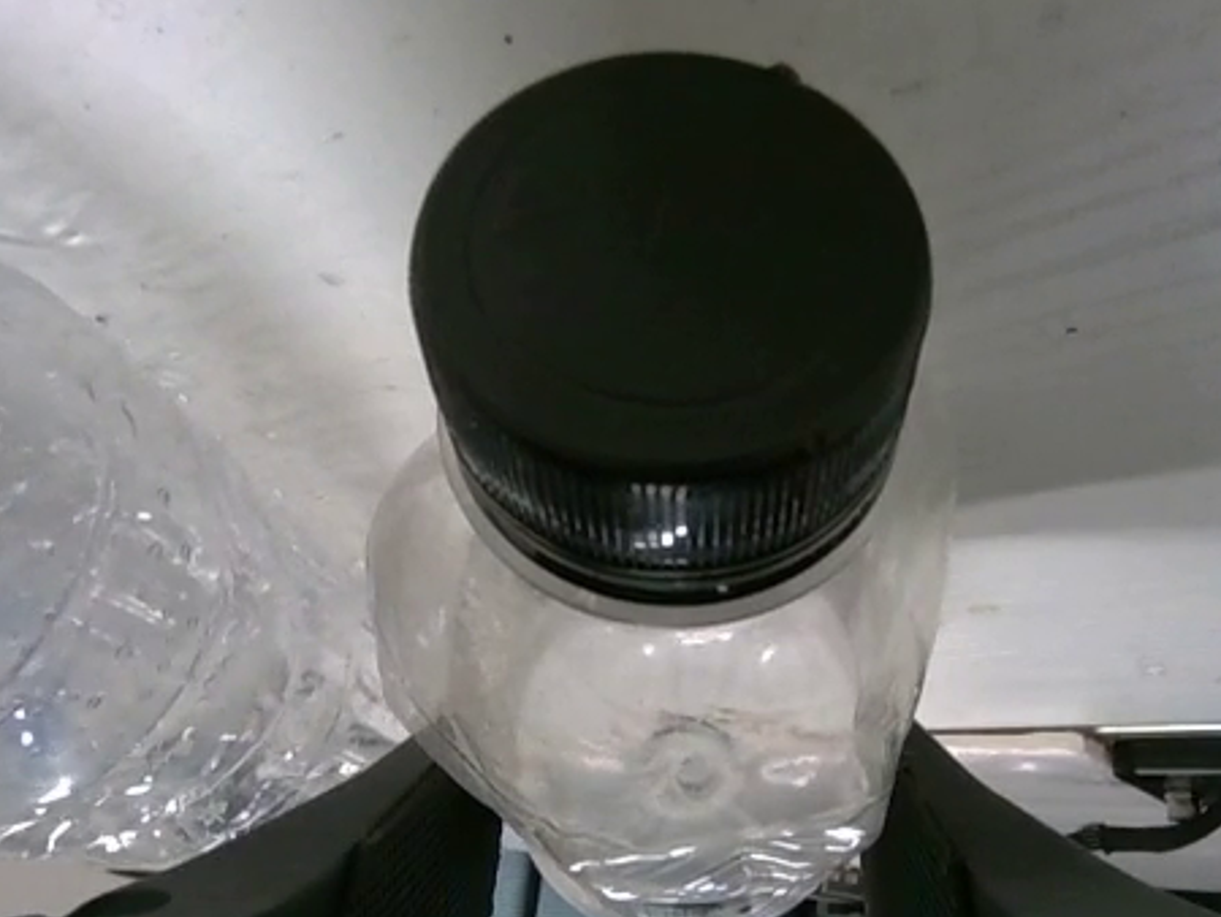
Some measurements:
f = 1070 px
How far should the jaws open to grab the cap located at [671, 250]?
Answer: 3.3 cm
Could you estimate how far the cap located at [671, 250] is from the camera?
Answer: 7.0 cm
